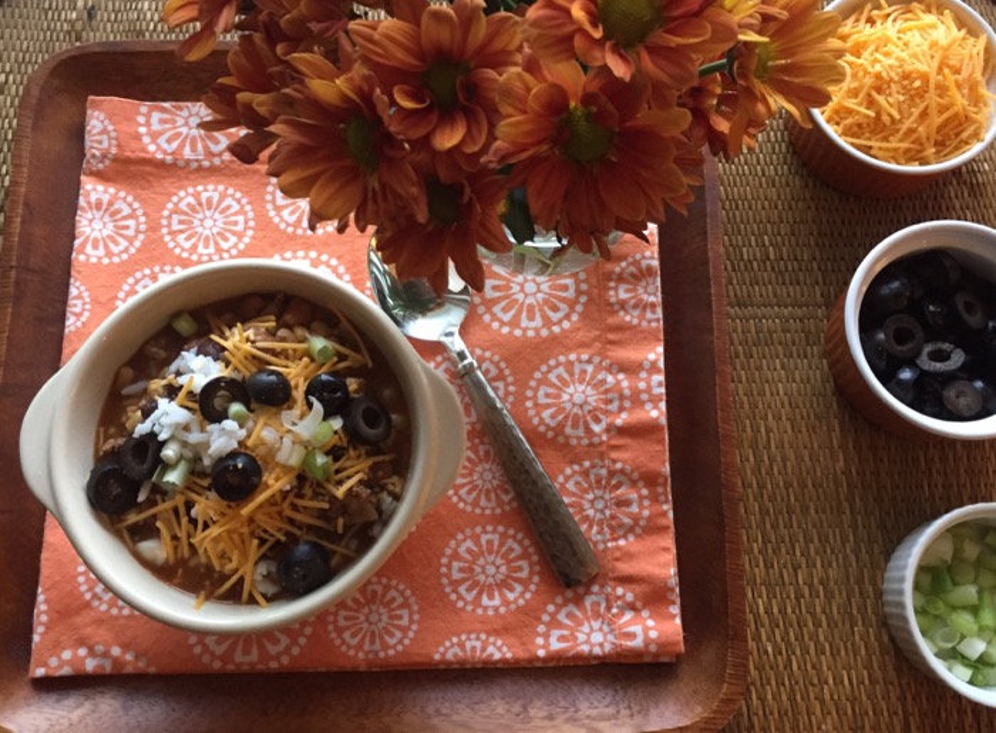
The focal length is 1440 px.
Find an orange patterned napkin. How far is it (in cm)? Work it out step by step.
Location: (458, 542)
Edges: (77, 252), (675, 599)
Size in the image = sqrt((675 - 77)**2 + (599 - 252)**2) = 691 px
Real size ~ 28.8 cm
Distance from the camera = focal length * real size / size in the image = 1440 * 28.8 / 691 = 60.0 cm
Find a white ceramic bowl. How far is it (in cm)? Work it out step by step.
Location: (88, 392)
Edges: (24, 464), (460, 409)
Size in the image = sqrt((460 - 24)**2 + (464 - 409)**2) = 439 px
Real size ~ 16.6 cm
Distance from the camera = focal length * real size / size in the image = 1440 * 16.6 / 439 = 54.5 cm
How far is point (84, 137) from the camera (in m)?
0.628
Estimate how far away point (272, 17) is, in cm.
44.3
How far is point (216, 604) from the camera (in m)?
0.539
